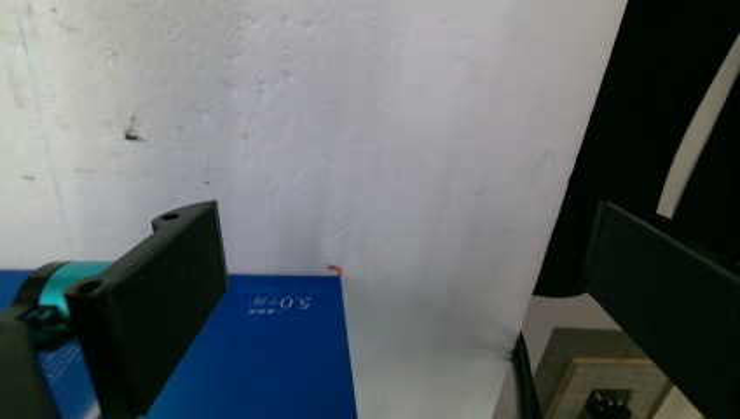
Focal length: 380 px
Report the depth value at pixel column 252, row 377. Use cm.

16.5 centimeters

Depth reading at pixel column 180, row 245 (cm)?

7.5 centimeters

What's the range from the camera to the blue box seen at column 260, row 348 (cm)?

18.2 centimeters

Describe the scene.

Two black gripper fingers reach into view over a white, slightly marked surface. A blue item with pale printing lies at the lower left, partly hidden by the left finger. Dark material and a grey board are visible beyond the surface on the right.

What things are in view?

Gripper fingers, white surface, blue printed item, dark material, grey board

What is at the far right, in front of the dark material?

A black gripper finger

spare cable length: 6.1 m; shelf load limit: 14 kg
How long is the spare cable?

6.1 m

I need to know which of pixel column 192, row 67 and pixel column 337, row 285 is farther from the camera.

pixel column 337, row 285

